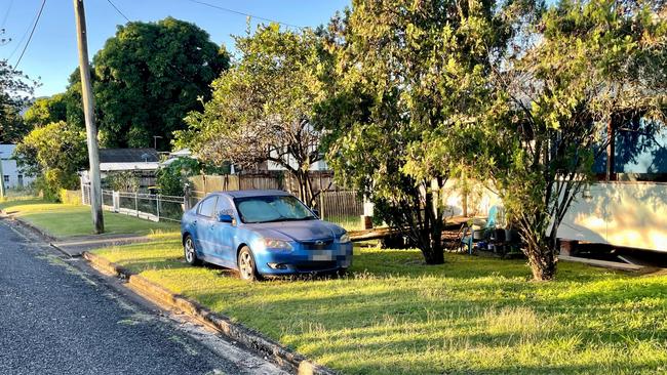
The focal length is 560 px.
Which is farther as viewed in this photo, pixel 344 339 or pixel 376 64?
pixel 376 64

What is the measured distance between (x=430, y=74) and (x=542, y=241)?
2.94 metres

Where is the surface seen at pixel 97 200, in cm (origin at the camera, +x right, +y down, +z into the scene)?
(-688, 37, 1644)

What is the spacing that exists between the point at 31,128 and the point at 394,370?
1937 inches

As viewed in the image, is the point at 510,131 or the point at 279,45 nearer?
the point at 510,131

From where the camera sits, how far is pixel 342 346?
5.32 m

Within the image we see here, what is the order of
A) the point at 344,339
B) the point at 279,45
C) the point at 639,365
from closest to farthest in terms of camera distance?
the point at 639,365 → the point at 344,339 → the point at 279,45

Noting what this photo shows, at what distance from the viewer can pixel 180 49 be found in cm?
4322

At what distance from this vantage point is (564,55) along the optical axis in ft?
22.0

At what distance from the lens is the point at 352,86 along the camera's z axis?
923cm

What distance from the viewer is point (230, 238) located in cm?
920

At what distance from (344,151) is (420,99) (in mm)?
1470

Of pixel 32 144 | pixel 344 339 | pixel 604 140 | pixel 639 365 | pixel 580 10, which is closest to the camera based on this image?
pixel 639 365

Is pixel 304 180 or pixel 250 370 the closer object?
pixel 250 370

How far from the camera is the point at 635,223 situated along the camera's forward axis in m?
9.51

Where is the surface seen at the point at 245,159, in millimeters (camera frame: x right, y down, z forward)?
(-2226, -716, 14266)

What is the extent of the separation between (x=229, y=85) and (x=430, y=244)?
609 cm

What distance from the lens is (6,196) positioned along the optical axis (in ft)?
139

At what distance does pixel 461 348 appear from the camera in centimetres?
507

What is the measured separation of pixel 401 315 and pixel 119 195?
20.3 metres

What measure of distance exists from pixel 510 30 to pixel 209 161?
362 inches

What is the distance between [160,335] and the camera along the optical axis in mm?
6469

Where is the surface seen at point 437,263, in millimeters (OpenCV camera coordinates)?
(1916, 1406, 10344)
